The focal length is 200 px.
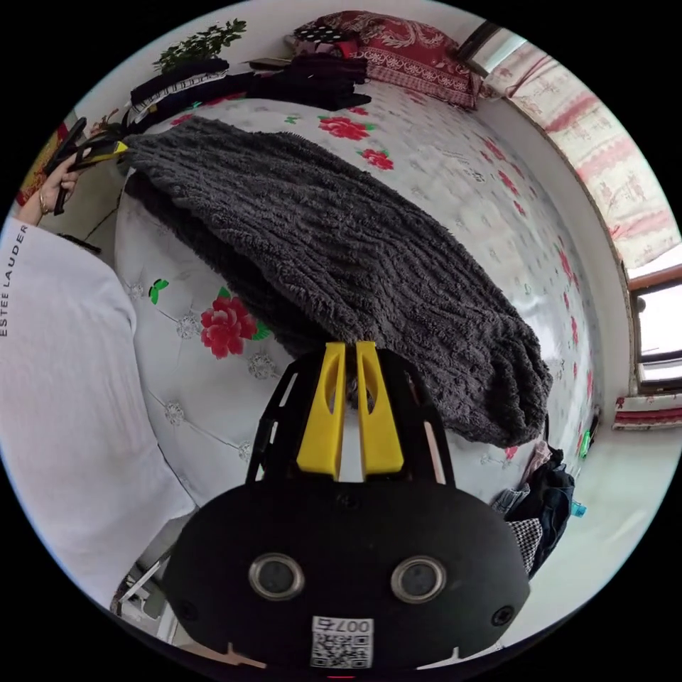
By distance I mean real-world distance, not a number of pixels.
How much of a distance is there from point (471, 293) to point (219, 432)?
53.7cm

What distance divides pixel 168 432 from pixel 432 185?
883mm

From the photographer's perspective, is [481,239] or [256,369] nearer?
[256,369]

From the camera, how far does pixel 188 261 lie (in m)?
0.287

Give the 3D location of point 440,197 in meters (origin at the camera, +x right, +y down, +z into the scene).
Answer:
(0.299, -0.442, 0.438)

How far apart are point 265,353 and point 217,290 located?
13.8 centimetres

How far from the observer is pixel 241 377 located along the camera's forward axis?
0.303 m

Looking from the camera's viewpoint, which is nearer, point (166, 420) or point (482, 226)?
point (166, 420)

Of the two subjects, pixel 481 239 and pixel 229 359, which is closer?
pixel 229 359

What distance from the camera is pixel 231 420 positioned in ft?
0.959

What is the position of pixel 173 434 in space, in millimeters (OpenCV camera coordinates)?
(-290, 150, 265)

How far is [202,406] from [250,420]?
8.7 cm

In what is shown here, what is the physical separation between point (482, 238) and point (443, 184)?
0.698 ft

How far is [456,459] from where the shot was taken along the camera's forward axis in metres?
0.379

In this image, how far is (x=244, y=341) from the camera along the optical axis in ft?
1.011

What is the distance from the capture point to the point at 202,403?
0.932ft

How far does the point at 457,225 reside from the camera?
43.8cm

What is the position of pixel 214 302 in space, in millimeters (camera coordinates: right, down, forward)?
(-210, -79, 298)

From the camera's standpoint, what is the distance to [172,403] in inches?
10.63

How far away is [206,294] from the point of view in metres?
0.294

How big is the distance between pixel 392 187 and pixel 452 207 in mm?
206
